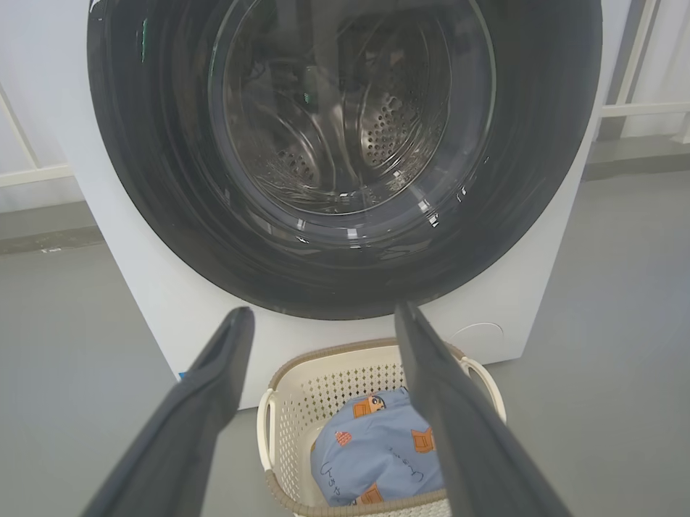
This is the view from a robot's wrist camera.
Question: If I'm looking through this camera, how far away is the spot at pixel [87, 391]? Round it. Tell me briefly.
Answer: About 65 centimetres.

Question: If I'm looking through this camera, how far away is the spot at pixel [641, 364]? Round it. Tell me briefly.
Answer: About 63 centimetres.

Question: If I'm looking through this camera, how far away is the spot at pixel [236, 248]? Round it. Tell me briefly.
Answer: About 40 centimetres.

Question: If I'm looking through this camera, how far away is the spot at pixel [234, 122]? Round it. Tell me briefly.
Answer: About 37 centimetres.

